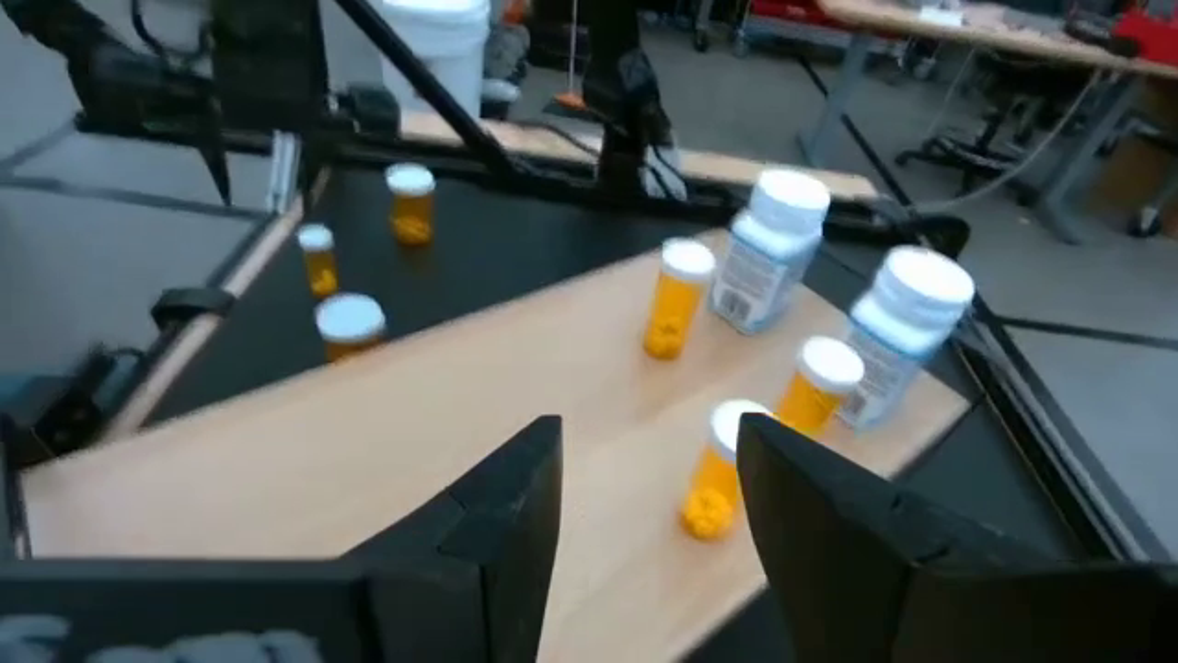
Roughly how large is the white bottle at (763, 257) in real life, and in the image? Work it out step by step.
Real size ≈ 9.1 cm
Endpoints: (731, 322), (805, 174)
Size in pixels = √((805 − 731)² + (322 − 174)²) = 165 px
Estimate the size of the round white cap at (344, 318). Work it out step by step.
Real size ≈ 4.7 cm
Endpoints: (315, 318), (383, 318)
Size in pixels = 383 − 315 = 68 px
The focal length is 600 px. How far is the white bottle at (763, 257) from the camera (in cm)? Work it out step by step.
Distance = focal length × real size / size in pixels = 600 × 9.1 / 165 = 33.1 cm
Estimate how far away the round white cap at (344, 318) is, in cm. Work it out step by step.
Distance = focal length × real size / size in pixels = 600 × 4.7 / 68 = 41.5 cm
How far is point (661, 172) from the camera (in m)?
0.731
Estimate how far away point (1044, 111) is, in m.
3.153
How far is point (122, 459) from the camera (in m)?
0.237
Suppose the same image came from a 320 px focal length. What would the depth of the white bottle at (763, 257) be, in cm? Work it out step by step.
Distance = focal length × real size / size in pixels = 320 × 9.1 / 165 = 17.6 cm
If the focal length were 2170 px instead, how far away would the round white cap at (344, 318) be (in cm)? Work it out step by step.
Distance = focal length × real size / size in pixels = 2170 × 4.7 / 68 = 150.0 cm
